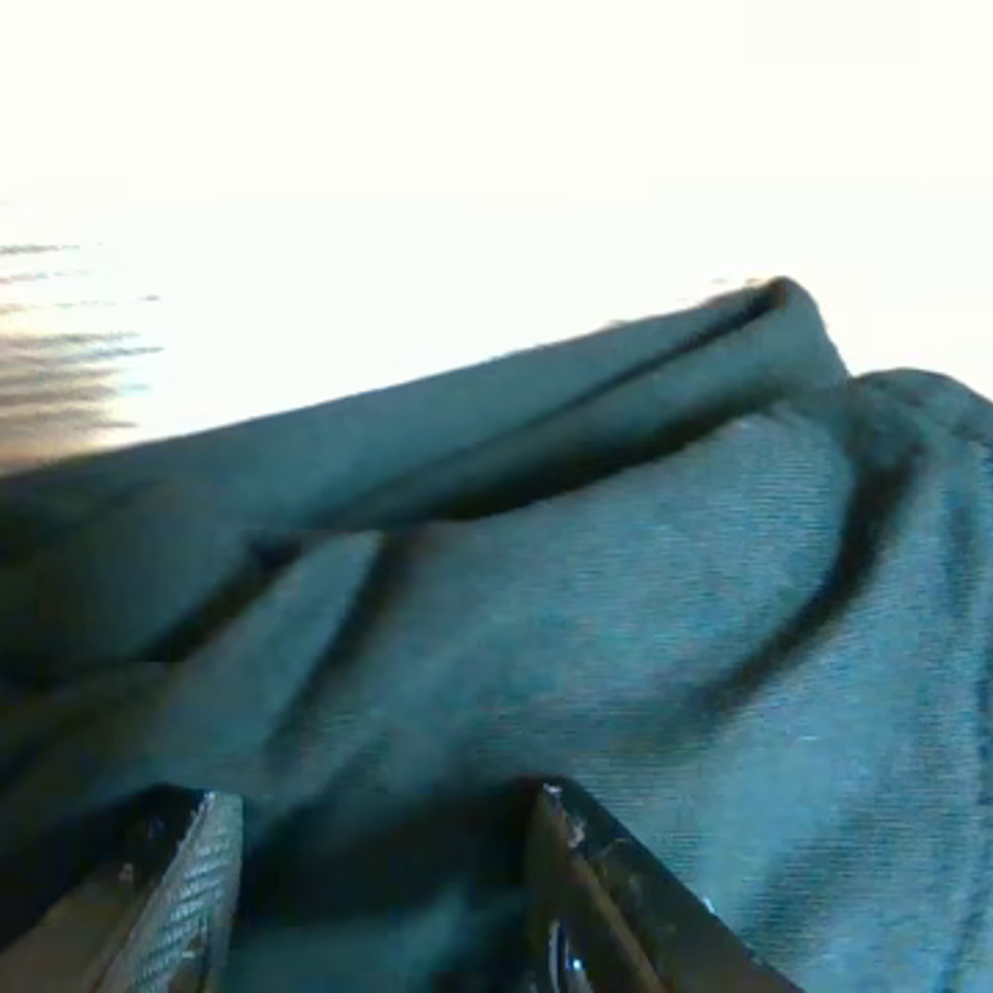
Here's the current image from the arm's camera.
<question>Must the jaws be moved left so they line up with the black fabric at pixel (655,564)? True or false?</question>
<answer>False.</answer>
<question>How far forward along the gripper's pointing direction does the black fabric at pixel (655,564) sit relative to the gripper's fingertips? Reply in plain English.</question>
<answer>The black fabric at pixel (655,564) is 3.6 centimetres ahead.</answer>
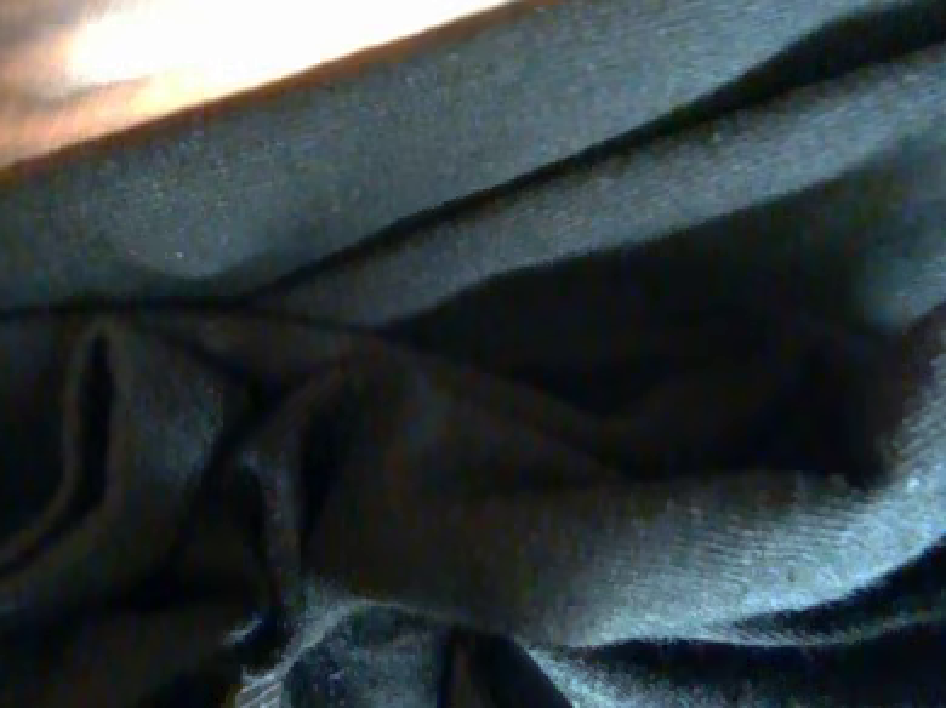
<question>Must the jaws be moved left so they line up with the black garment at pixel (544,367)? True or false?</question>
<answer>False.</answer>
<question>How far forward along the gripper's pointing direction does the black garment at pixel (544,367) sit relative to the gripper's fingertips? Reply in plain English.</question>
<answer>The black garment at pixel (544,367) is 2.0 centimetres ahead.</answer>
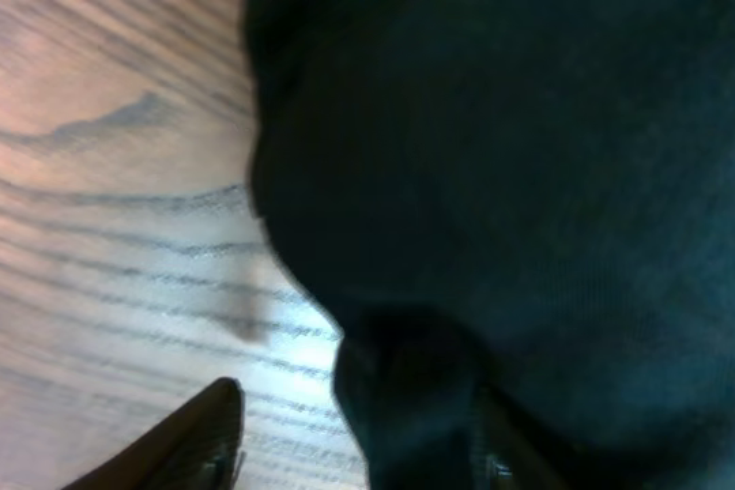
<question>Must the jaws be moved left so they line up with the black garment at pixel (524,172)? True or false?</question>
<answer>False.</answer>
<question>How far forward along the gripper's pointing direction does the black garment at pixel (524,172) sit relative to the gripper's fingertips? Reply in plain English.</question>
<answer>The black garment at pixel (524,172) is 1.7 centimetres ahead.</answer>
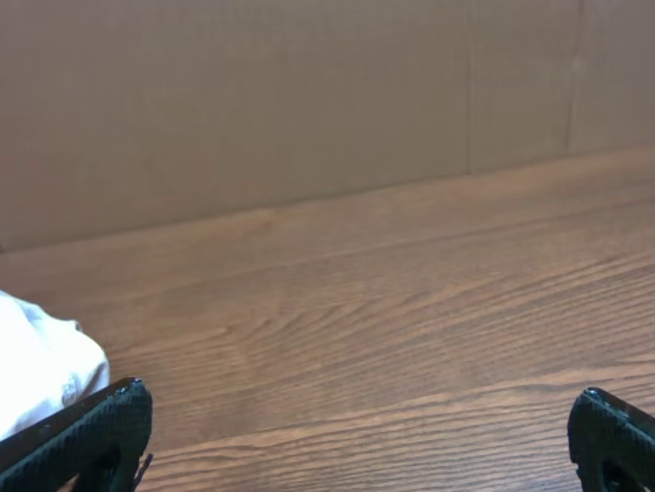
<question>Must the jaws be moved left so they line up with the white garment at pixel (15,362)? True or false?</question>
<answer>True.</answer>
<question>How far forward along the gripper's pointing direction does the white garment at pixel (15,362) sit relative to the gripper's fingertips? Reply in plain English.</question>
<answer>The white garment at pixel (15,362) is 13.0 centimetres ahead.</answer>
